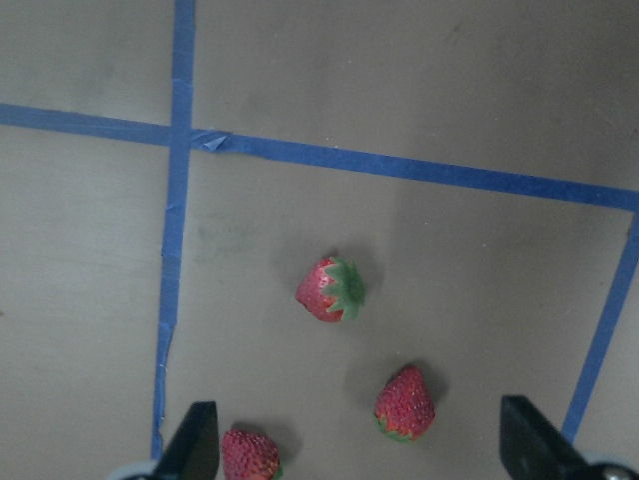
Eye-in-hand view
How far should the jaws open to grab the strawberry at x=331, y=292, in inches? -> 1.1 inches
